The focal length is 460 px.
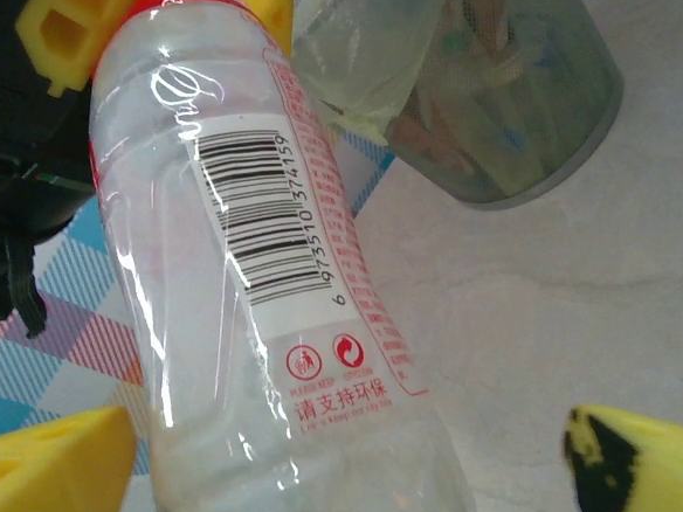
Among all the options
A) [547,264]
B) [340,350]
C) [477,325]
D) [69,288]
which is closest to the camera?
[340,350]

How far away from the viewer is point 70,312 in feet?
2.16

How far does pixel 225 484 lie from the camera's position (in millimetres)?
77

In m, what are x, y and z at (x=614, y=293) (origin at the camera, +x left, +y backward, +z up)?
(-0.214, -0.357, -0.030)

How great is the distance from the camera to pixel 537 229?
17.54 inches

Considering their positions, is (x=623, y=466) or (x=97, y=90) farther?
(x=97, y=90)

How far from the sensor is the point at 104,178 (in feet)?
0.34

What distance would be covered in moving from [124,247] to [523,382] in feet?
1.19

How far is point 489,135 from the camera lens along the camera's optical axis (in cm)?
40.5

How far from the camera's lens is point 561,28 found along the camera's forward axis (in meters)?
0.39

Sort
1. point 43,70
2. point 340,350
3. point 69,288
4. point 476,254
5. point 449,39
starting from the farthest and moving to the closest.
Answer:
point 69,288 → point 476,254 → point 449,39 → point 43,70 → point 340,350

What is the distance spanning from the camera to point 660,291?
0.33 meters

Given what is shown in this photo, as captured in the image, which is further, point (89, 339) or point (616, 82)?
point (89, 339)

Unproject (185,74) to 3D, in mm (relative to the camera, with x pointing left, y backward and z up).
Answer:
(36, -104, 41)

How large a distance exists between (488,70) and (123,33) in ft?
1.05

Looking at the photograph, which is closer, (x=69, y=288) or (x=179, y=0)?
(x=179, y=0)

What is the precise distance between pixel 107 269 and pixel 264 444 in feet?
2.20

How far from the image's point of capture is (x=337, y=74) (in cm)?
33.7

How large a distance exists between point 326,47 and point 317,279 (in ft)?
0.91

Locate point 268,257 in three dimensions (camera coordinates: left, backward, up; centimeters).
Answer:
(1.4, -9.1, 0.0)

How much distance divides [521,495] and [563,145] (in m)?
0.30

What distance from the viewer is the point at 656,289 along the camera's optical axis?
1.096 feet

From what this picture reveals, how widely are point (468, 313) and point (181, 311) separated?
40.7cm
